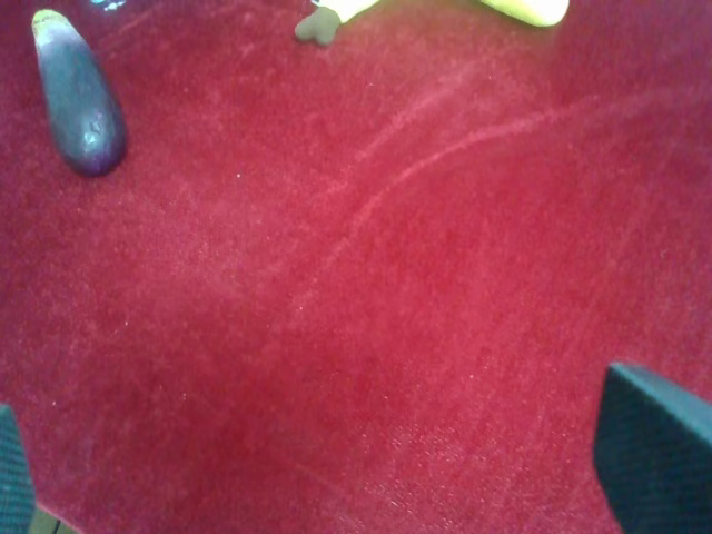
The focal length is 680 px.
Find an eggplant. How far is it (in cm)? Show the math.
Position in the image: (76, 105)
Opposite edges: (46, 101), (106, 80)
Size in pixels = √((106 - 46)² + (101 - 80)²) = 64 px
Actual size ≈ 3.7 cm
Distance from the camera = focal length · actual size / size in pixels = 680 · 3.7 / 64 = 39.3 cm
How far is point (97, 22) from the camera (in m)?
0.507
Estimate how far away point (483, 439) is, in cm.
34.9
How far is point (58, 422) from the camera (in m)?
0.363
